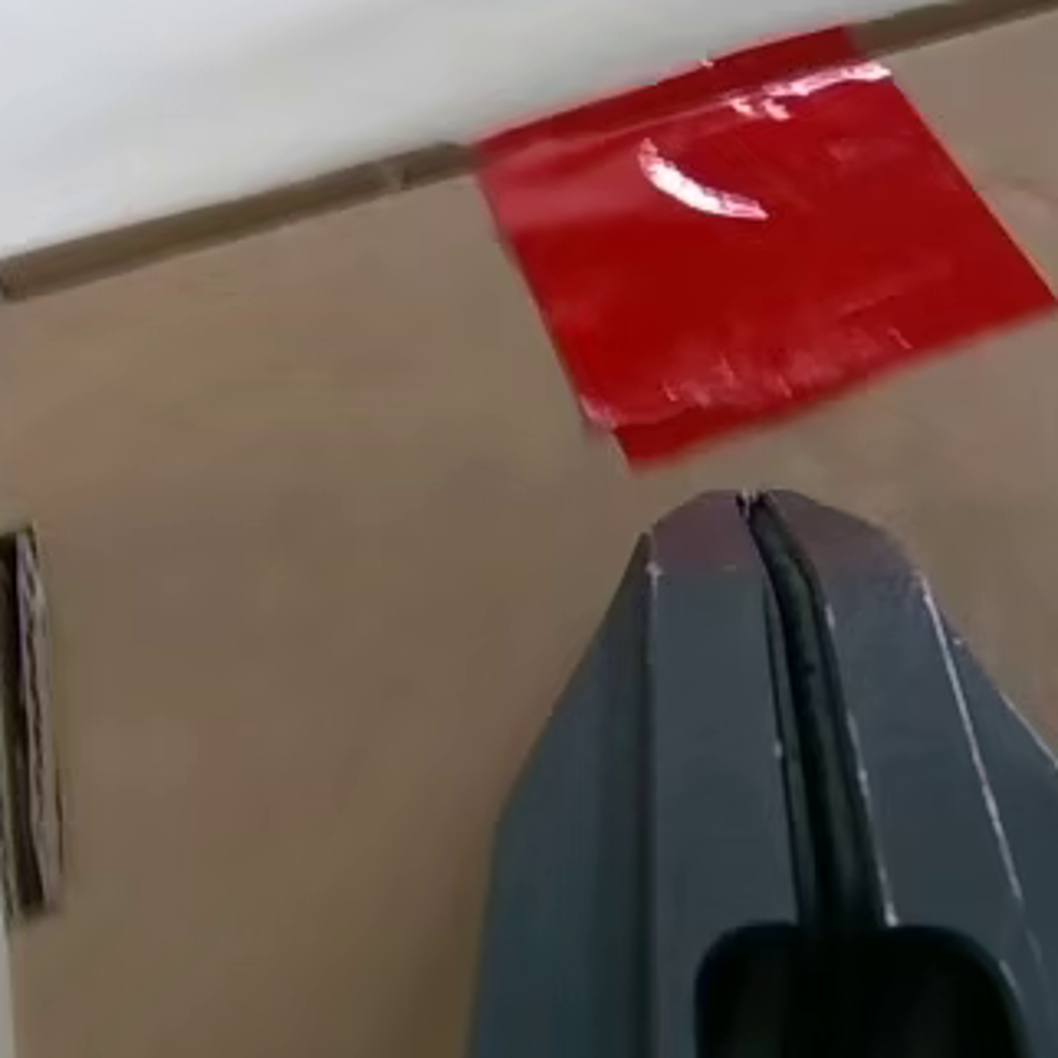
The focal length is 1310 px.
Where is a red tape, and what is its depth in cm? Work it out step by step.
Pixel: (747, 231)
Opposite edges: (543, 314), (946, 154)
Apparent size = sqrt((946 - 543)^2 + (314 - 154)^2) = 434 px
True size ≈ 4.4 cm
Distance from the camera = focal length * true size / apparent size = 1310 * 4.4 / 434 = 13.3 cm
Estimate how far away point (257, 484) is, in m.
0.112
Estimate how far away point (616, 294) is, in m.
0.123
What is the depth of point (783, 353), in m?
0.119
